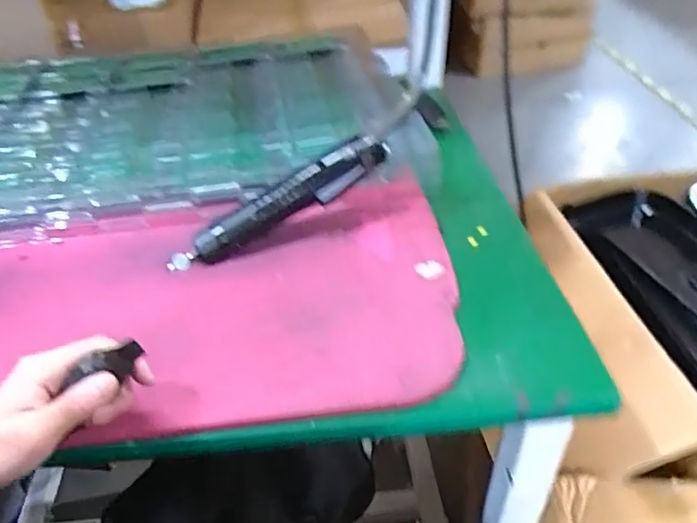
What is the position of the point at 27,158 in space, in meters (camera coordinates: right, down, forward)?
(-0.369, -0.119, 0.658)

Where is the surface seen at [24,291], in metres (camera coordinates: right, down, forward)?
(-0.306, 0.029, 0.539)

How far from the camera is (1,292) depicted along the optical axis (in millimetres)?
540

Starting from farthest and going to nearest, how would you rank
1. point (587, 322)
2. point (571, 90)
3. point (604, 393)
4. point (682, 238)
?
point (571, 90) > point (682, 238) > point (587, 322) > point (604, 393)

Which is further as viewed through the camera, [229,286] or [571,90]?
[571,90]

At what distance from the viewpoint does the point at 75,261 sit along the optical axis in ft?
1.855

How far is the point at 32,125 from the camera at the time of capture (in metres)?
0.742

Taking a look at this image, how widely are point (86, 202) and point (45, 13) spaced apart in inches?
36.19

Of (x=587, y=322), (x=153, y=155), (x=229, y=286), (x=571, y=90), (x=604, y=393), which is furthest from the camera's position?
(x=571, y=90)

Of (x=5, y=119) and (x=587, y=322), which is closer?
(x=5, y=119)

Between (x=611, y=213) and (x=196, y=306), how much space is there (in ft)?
2.694

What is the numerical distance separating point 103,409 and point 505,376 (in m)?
0.282

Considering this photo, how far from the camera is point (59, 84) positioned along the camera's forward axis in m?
0.840

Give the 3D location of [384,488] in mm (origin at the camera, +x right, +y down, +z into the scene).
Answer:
(66, 423, 1105)

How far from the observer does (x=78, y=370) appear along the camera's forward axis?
1.165ft

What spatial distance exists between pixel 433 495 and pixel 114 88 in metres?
0.872

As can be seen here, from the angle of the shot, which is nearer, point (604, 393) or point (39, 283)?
point (604, 393)

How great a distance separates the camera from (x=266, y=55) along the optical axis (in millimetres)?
888

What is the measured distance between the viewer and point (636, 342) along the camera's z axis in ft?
2.625

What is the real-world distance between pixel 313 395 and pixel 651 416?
22.42 inches

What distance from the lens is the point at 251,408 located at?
41.7 cm

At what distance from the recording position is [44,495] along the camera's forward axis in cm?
112.1

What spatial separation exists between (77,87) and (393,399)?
0.682 metres
